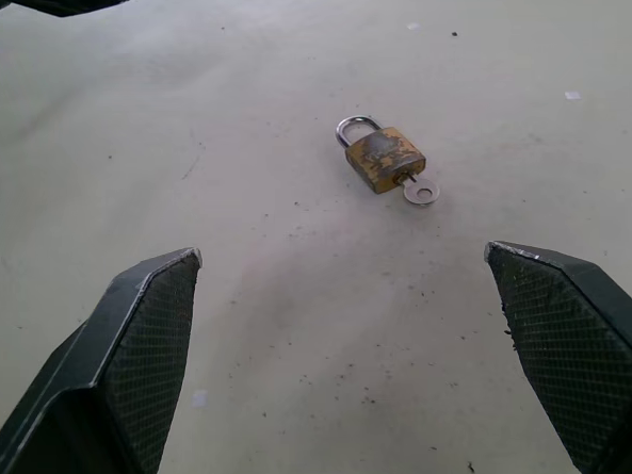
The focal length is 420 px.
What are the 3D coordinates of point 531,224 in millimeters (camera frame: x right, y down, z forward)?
(73, -4, 144)

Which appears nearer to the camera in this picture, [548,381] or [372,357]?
[548,381]

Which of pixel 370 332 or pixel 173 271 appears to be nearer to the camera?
pixel 173 271

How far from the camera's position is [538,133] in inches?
6.62

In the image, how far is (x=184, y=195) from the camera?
18.3 cm

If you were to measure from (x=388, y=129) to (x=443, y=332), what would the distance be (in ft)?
0.29

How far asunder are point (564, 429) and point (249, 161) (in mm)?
153

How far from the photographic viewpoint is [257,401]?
0.12 metres

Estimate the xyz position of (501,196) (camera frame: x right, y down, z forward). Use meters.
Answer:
(0.067, -0.015, 0.154)

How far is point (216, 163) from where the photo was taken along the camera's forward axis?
19.2cm

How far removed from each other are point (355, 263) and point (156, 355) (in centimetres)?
8.8

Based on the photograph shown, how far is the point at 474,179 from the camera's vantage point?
0.528 feet

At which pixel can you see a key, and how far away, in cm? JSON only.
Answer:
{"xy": [418, 189], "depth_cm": 16.2}

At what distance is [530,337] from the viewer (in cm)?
8.5

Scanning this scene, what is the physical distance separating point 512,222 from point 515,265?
6.1 cm

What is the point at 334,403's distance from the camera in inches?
4.71

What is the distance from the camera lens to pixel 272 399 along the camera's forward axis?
0.12 m

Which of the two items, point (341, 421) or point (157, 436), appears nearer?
point (157, 436)
